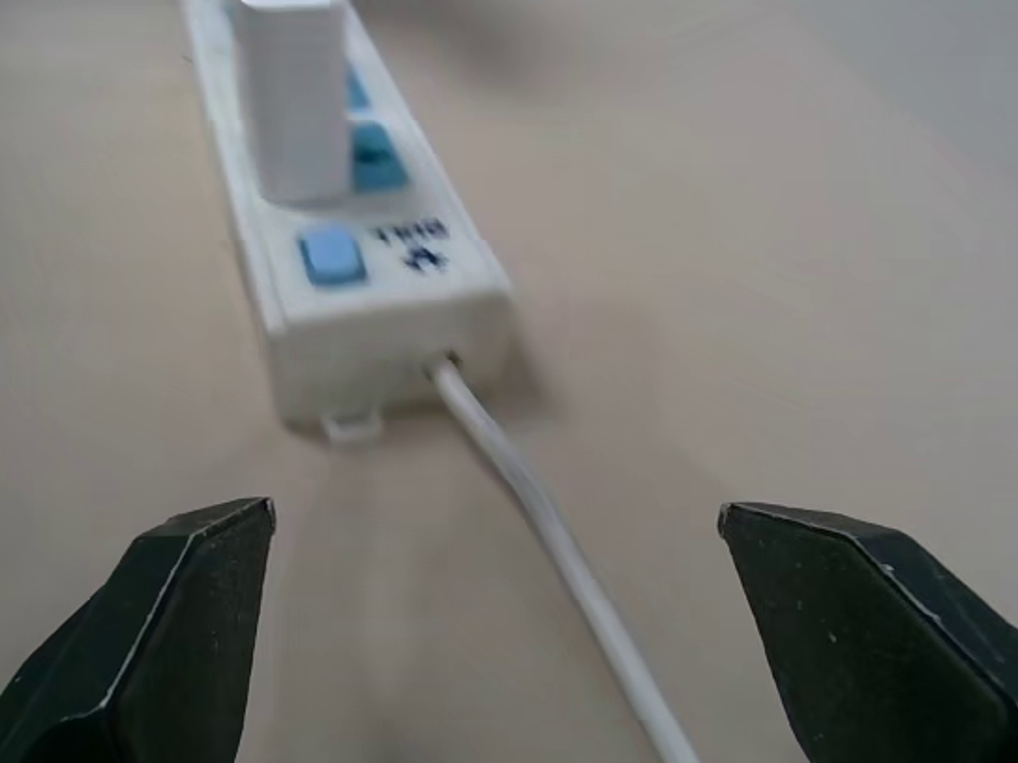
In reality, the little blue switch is 0.014 m wide.
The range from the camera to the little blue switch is 0.172 m.
